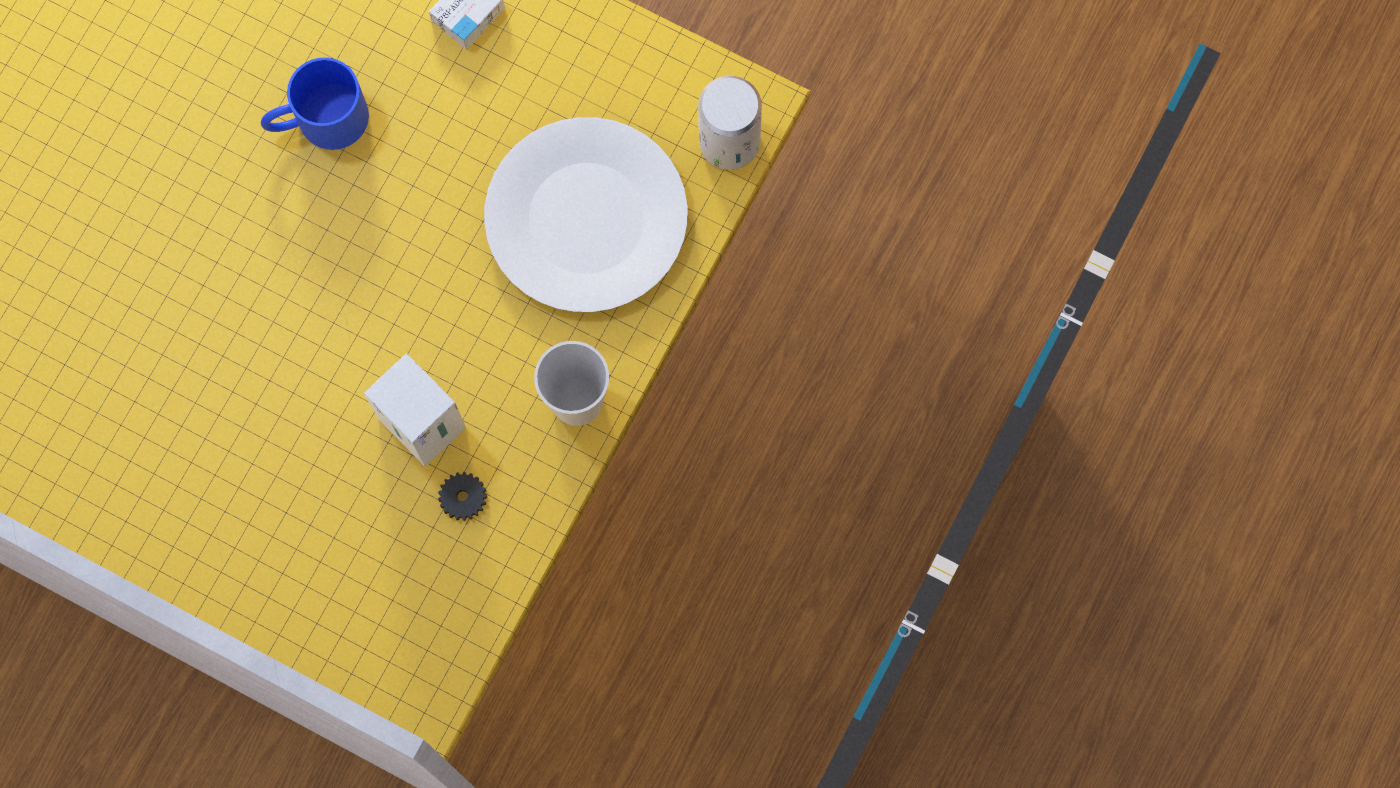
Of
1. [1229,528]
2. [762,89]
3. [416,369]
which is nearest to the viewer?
[416,369]

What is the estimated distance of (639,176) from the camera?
2.860 m

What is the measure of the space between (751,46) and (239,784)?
1215 mm

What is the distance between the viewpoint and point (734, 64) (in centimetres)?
289.7

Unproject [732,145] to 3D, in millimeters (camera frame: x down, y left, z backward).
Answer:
(-260, -34, -2784)

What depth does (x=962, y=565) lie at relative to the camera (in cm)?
351.7

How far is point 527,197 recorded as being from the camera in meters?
2.858

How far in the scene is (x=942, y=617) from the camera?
3.501 metres

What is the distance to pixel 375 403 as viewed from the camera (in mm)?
2689

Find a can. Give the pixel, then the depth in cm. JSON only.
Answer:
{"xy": [729, 122], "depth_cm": 275.3}

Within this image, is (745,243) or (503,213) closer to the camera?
(503,213)

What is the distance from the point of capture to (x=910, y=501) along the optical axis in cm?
353.7

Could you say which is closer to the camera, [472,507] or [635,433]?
[472,507]

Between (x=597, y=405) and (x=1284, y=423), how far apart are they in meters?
1.221

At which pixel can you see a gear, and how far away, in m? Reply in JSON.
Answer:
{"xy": [458, 487], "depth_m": 2.782}

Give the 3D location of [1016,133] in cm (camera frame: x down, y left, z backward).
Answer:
(-35.8, -43.4, -365.4)

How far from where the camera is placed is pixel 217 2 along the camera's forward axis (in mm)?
2918

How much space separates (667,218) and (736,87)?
0.559 ft

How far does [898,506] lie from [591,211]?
0.852m
